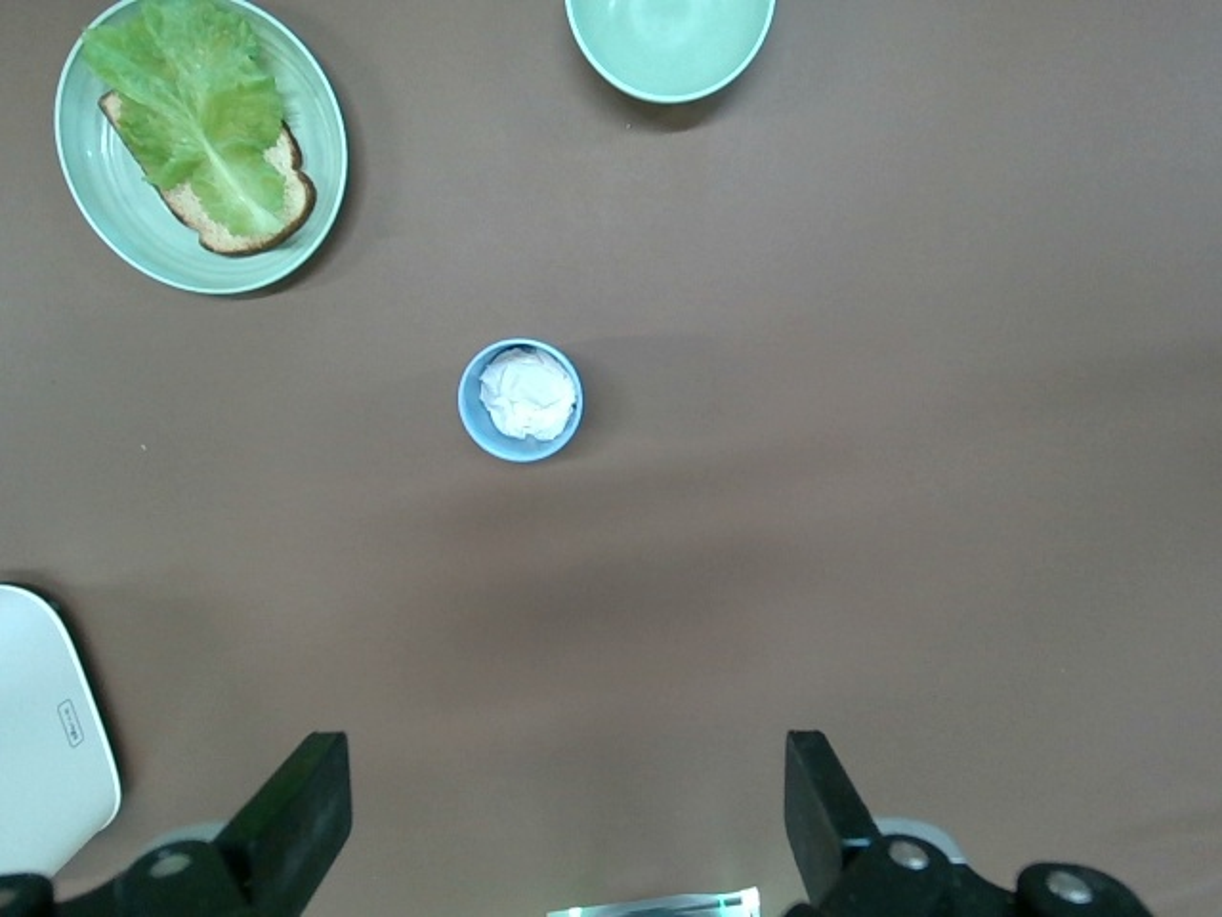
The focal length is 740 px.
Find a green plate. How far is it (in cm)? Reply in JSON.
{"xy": [121, 205], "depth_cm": 52.8}
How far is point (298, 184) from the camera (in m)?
0.524
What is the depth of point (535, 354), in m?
0.518
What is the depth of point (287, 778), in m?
0.128
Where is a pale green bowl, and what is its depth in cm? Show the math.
Position in the image: (659, 48)
Edge pixels: (583, 51), (757, 51)
Size in pixels = 757 - 583 = 174 px
Actual size ≈ 11.4 cm
Distance from the camera = focal length × actual size / size in pixels = 740 × 11.4 / 174 = 48.5 cm
